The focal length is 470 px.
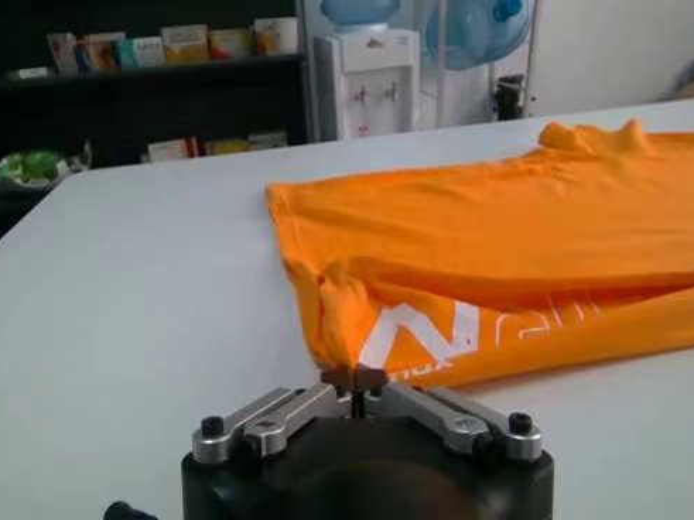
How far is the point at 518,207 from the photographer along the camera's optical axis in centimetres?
41.6

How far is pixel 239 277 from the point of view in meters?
0.340

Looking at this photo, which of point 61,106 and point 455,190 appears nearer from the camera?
point 455,190

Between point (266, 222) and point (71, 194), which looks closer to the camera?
point (266, 222)

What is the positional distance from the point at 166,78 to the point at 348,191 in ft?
4.948

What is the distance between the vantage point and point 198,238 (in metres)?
0.408

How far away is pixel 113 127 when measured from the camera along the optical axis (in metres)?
1.716

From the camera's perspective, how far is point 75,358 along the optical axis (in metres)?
0.267

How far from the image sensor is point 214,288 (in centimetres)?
32.7

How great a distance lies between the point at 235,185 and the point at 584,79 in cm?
208.3

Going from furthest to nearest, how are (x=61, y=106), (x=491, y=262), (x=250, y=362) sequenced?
(x=61, y=106), (x=491, y=262), (x=250, y=362)

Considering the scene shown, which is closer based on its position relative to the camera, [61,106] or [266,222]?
[266,222]

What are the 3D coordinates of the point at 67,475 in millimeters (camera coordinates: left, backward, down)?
(123, -196, 94)

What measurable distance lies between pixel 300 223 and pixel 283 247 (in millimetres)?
52

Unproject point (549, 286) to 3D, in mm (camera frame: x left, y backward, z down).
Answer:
(-129, -303, 17)

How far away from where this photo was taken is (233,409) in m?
0.227

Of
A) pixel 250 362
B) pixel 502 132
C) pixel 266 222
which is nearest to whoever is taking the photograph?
pixel 250 362

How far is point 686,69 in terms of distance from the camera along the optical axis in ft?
7.179

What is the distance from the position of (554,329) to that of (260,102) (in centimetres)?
171.9

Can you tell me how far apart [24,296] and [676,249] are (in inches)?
18.63

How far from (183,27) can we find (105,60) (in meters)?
0.295

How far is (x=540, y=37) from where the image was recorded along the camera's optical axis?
1.968 meters

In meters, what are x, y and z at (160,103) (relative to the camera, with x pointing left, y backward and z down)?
(0.698, -1.716, -0.583)
